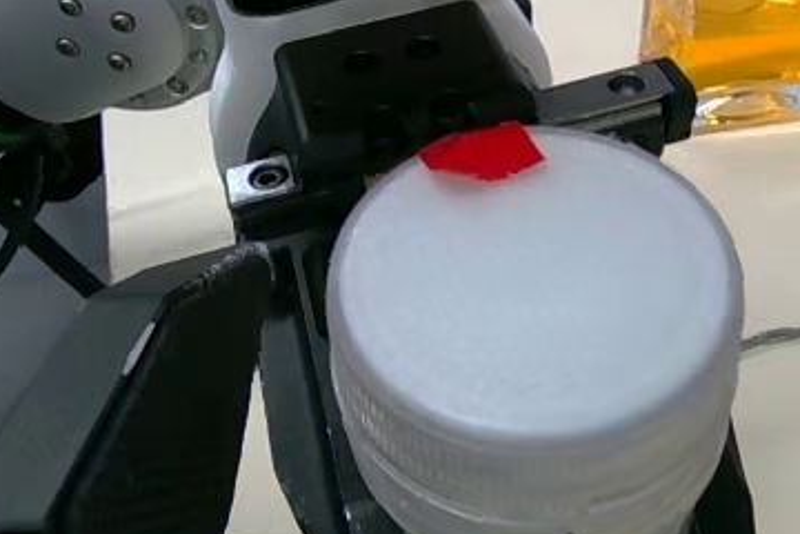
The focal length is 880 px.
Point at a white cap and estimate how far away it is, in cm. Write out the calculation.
Location: (538, 325)
Edges: (332, 352), (738, 352)
Span in the image = 738 − 332 = 406 px
Actual span ≈ 4.1 cm
Distance from the camera = focal length × actual span ÷ span in the image = 880 × 4.1 ÷ 406 = 8.9 cm
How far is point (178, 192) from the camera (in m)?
0.387
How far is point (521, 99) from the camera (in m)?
0.128
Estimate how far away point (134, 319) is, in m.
0.073
